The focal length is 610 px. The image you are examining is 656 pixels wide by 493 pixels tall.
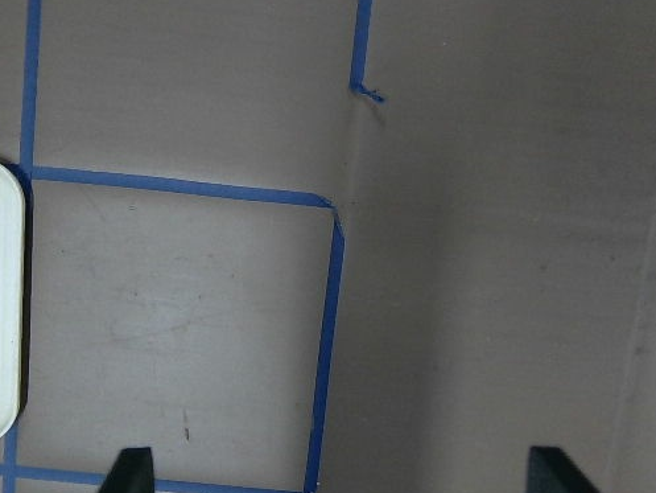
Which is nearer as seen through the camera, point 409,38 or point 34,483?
point 409,38

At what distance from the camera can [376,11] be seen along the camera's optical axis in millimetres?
448

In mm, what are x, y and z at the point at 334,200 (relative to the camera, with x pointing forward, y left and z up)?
(464, -5, 35)

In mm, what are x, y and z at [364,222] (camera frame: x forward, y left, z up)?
(468, -28, 18)

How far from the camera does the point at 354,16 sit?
44.7 cm

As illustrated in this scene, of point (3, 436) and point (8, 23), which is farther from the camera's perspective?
point (3, 436)

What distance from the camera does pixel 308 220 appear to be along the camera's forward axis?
0.465 metres

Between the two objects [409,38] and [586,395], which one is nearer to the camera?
[409,38]

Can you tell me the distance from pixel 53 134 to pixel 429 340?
326mm

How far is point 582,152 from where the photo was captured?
47.0cm

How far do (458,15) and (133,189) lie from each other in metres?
0.273

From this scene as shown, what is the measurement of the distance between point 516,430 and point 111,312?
0.332m

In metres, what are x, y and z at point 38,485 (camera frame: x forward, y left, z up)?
(0.482, 0.232, -0.192)

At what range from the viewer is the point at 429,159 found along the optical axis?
0.464m

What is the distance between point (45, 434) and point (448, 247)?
13.71 inches

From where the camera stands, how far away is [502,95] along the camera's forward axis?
1.512 ft

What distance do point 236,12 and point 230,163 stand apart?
109mm

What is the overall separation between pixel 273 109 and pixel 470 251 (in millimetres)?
185

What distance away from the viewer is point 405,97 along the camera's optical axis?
17.99 inches

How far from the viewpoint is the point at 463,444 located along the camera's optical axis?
0.496m

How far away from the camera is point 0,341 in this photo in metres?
0.463
